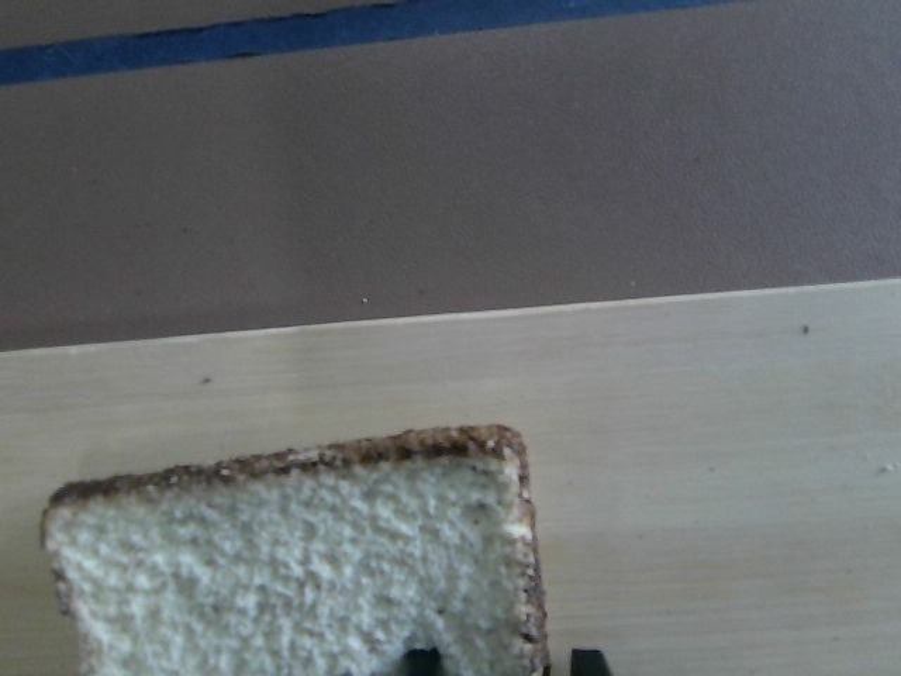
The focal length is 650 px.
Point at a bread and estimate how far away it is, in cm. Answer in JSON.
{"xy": [332, 559], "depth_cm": 12.9}
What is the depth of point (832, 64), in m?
0.166
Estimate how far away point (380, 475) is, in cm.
12.8
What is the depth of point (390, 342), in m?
0.160
